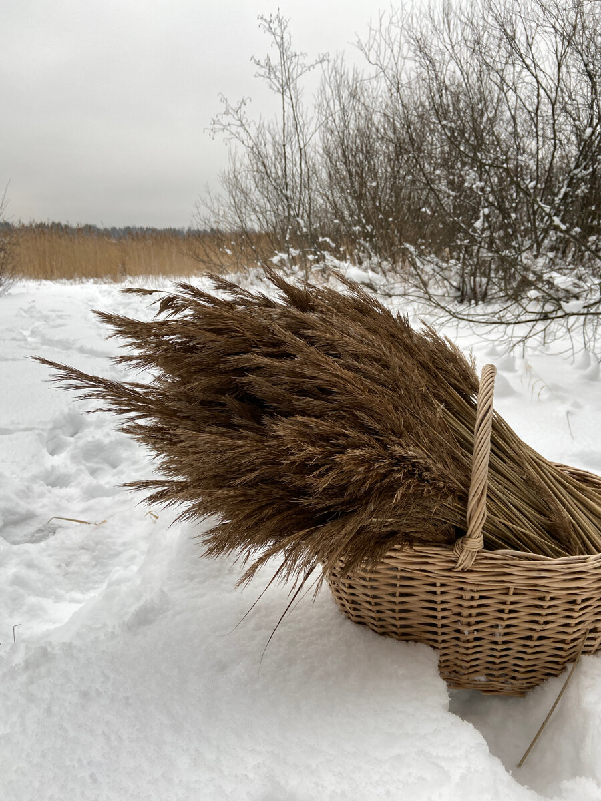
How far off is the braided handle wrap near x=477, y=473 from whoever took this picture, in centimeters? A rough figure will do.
Close to 75 centimeters.
